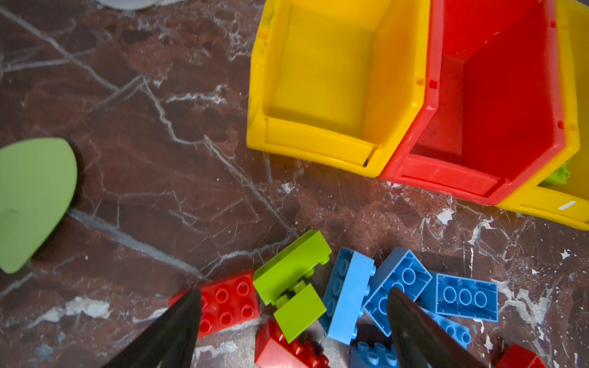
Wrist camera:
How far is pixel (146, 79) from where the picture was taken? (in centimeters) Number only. 19.8
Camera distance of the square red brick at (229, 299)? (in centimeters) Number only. 16.1
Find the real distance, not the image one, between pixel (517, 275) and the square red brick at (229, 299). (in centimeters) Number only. 30.1
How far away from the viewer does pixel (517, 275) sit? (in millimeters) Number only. 225
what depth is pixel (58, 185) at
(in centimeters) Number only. 16.8
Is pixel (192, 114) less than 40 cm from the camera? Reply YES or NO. YES
